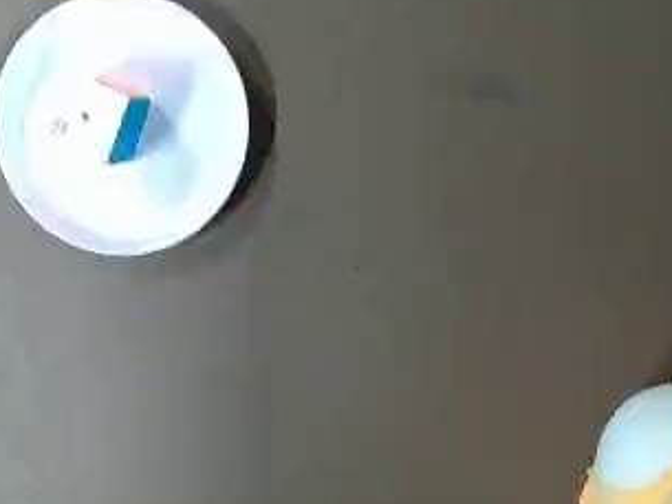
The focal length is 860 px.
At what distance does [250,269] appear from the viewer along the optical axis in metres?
0.615

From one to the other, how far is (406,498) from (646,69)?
13.70 inches

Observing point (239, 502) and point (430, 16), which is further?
point (239, 502)

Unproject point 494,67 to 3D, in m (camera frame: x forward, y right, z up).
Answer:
(0.587, 0.109, 0.128)

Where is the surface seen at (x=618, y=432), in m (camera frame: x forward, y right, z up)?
(0.548, 0.182, -0.117)

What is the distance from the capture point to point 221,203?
0.596m

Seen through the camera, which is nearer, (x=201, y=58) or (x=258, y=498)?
(x=201, y=58)

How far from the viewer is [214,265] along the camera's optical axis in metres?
0.617

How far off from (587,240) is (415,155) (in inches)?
5.29

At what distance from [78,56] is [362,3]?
20.3cm

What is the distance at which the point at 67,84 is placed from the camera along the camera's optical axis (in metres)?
0.603

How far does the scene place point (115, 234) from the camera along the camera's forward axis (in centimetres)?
60.8

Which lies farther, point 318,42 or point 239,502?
point 239,502

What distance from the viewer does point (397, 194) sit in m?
0.601

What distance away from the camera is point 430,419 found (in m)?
0.616

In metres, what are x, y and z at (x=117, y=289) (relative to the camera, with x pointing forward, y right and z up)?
(0.624, -0.159, -0.027)

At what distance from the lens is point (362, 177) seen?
60.2 centimetres

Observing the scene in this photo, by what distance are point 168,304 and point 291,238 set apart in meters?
0.103

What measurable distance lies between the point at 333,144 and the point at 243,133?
6.3 cm

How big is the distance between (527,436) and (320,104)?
280 millimetres

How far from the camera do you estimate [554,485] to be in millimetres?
614
